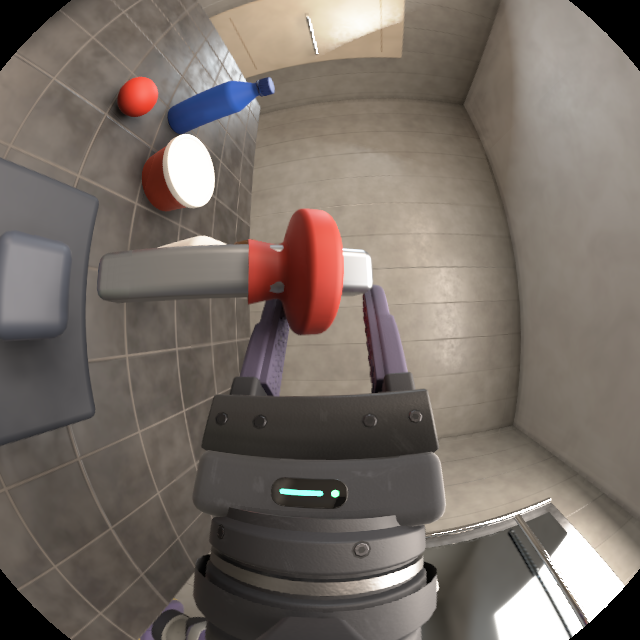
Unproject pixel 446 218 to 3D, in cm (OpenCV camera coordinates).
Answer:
(111.6, -89.5, 182.9)

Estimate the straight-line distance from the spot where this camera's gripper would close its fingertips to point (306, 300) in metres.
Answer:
0.049

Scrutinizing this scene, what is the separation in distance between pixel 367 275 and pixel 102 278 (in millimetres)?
110

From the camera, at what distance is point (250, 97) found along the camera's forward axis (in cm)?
22.4

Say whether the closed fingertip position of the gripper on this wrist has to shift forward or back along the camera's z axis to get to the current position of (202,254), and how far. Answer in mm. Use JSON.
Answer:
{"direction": "back", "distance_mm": 49}

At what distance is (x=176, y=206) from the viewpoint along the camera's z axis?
0.251 meters

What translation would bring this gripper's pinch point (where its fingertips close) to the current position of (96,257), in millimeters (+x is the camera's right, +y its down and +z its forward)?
(-227, -52, 37)

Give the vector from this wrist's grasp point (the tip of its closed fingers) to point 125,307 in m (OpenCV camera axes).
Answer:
(-0.218, -0.003, 0.080)

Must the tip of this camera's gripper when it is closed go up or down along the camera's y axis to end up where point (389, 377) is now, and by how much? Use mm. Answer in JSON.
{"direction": "down", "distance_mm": 31}

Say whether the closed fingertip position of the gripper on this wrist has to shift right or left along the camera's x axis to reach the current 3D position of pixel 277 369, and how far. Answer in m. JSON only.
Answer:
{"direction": "left", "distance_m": 0.021}

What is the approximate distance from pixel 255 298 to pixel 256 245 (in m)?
0.020

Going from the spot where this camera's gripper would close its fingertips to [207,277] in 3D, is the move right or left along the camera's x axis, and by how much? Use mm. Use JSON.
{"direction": "left", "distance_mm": 44}

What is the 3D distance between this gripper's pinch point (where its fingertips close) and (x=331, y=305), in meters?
0.046

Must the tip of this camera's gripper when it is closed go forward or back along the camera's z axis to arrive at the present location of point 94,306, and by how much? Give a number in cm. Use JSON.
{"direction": "forward", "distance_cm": 3.8}

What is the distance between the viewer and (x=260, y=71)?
144.5 cm

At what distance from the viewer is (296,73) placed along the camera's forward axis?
156.2 centimetres

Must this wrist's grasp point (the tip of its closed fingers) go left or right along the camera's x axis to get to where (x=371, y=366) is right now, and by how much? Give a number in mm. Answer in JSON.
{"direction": "right", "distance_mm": 18}

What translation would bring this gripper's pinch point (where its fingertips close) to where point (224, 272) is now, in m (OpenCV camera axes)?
(-0.038, -0.007, -0.046)

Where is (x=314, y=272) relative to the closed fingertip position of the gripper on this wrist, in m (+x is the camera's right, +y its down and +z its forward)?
(-0.005, -0.005, -0.052)
